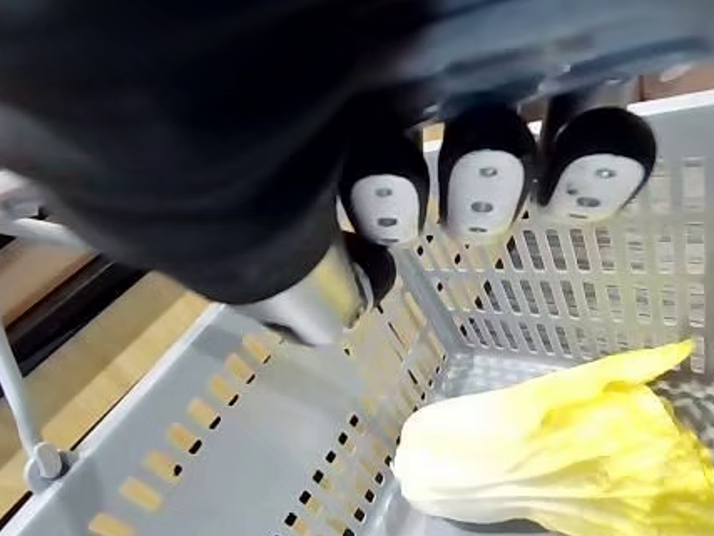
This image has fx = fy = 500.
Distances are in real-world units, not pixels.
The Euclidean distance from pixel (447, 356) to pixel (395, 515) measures 115 mm.
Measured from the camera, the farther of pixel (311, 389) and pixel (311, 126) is pixel (311, 389).
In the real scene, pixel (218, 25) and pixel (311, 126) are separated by 18 mm, point to point.
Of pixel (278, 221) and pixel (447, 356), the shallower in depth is pixel (278, 221).
